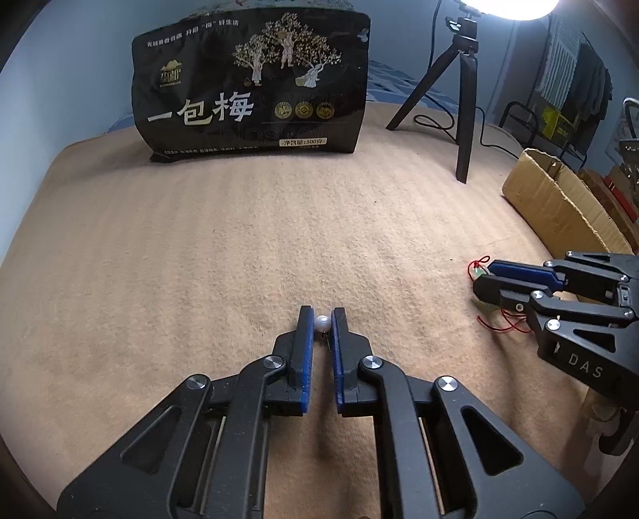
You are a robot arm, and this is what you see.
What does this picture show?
It shows your gripper pinching a small white bead over a tan cloth, with a black printed bag, a lamp on a tripod, a cardboard box and a second gripper around it.
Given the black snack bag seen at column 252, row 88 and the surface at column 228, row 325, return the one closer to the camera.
surface at column 228, row 325
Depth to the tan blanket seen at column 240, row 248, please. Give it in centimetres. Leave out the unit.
15.0
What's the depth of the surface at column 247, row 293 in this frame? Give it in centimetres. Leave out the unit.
13.1
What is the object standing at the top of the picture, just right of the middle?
A black tripod with a lit lamp
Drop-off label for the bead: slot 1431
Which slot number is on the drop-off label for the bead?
The label says slot 1431.
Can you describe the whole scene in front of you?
Your gripper's two dark fingers hold a small white bead above a tan cloth-covered surface. A black bag with Chinese writing and pictures of trees stands at the back, beside a black tripod holding a bright light. On the right are an open cardboard box and another dark gripper with some red string near it.
